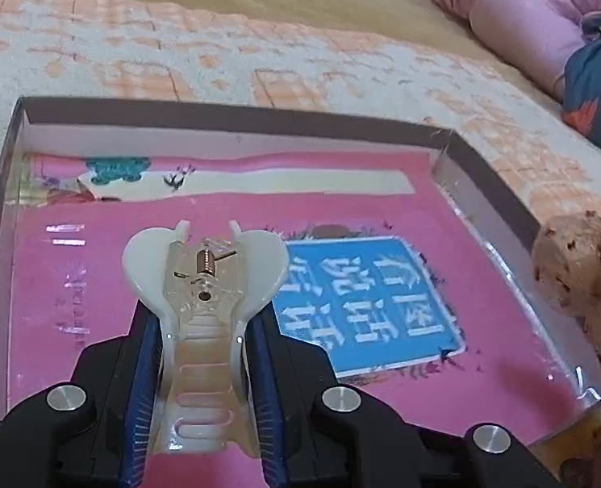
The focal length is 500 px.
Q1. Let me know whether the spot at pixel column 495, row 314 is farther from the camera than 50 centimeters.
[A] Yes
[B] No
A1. B

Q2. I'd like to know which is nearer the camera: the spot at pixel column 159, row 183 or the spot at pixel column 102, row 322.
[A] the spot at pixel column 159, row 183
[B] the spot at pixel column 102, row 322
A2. B

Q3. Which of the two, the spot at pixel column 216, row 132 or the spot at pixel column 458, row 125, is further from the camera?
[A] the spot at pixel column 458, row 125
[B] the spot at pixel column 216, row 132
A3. A

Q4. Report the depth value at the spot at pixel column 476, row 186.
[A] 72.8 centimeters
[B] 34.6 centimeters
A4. B

